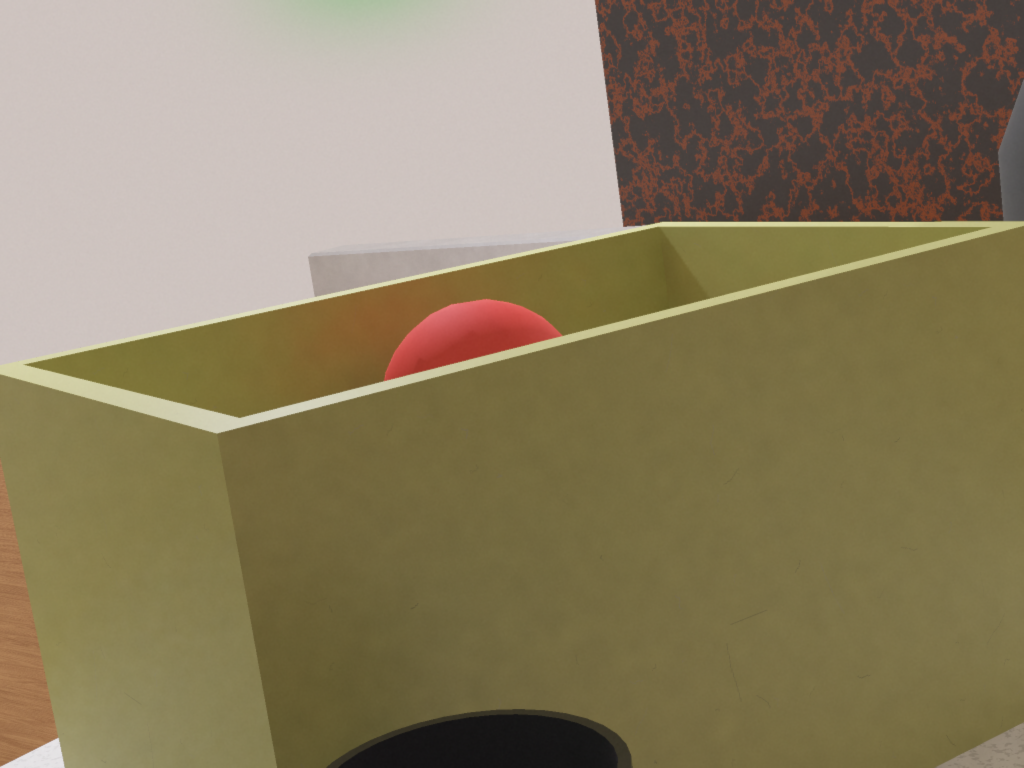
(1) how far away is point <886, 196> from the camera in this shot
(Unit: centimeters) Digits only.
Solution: 504
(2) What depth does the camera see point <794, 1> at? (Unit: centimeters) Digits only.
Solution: 517
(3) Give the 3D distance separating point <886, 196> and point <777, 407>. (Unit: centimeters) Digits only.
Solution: 473
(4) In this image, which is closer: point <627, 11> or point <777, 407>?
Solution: point <777, 407>
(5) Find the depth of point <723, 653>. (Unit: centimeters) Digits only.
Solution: 47
